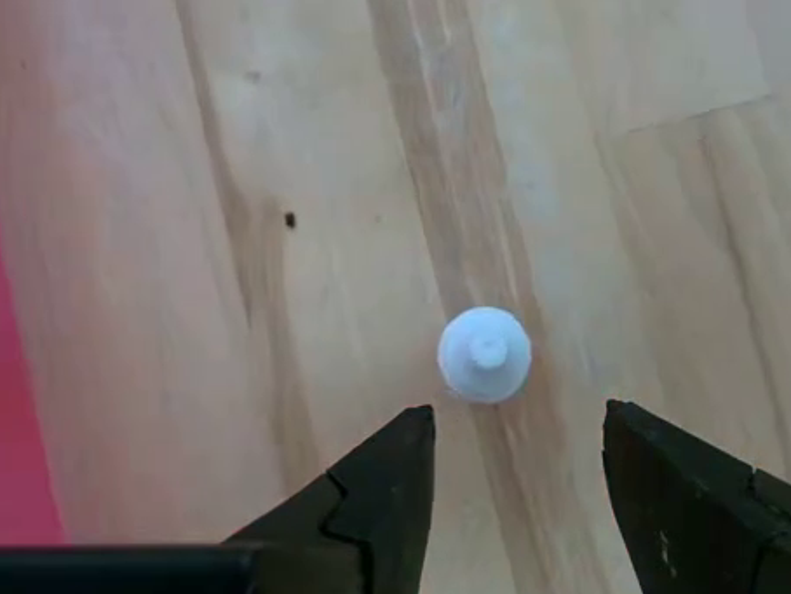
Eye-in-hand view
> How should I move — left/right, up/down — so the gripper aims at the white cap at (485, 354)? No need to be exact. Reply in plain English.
That's 5 mm to the left and 3 mm up.
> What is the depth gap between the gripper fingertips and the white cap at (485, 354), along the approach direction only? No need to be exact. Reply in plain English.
Estimated 23 mm.
